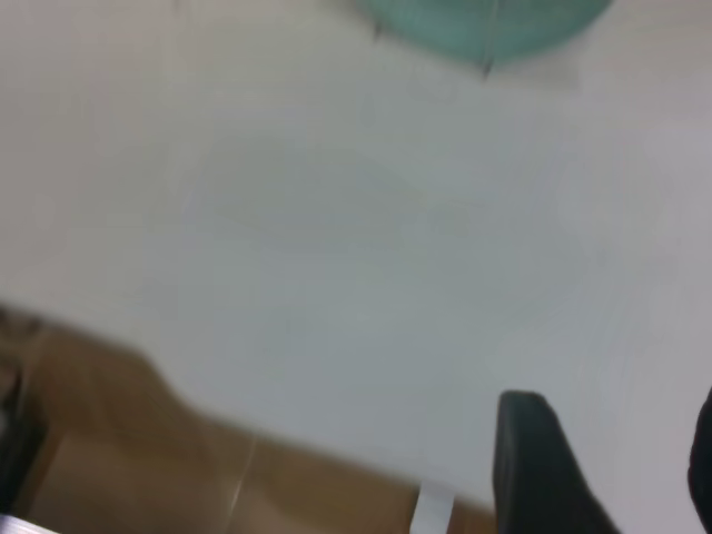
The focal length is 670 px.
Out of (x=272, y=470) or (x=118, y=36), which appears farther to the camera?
(x=118, y=36)

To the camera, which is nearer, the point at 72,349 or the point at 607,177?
the point at 72,349

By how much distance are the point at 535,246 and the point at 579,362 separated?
0.265ft

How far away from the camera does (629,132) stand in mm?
486

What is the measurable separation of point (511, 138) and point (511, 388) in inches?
6.99

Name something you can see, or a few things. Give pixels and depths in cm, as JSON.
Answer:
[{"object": "green plate", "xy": [477, 22], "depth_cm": 49.7}]

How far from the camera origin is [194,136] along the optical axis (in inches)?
18.39

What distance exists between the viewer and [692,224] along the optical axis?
0.47 meters

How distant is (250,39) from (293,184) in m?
0.12

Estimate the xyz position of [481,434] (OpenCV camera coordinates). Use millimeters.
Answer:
(79, 98, 411)

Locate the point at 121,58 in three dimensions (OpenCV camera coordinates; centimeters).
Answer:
(-16.1, -15.2, 48.3)

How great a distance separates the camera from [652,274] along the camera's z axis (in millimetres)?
453

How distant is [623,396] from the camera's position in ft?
1.39

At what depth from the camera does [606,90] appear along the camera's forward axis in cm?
49.6

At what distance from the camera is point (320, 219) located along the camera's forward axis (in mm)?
453

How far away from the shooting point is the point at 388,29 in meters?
0.50

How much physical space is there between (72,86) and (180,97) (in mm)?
74
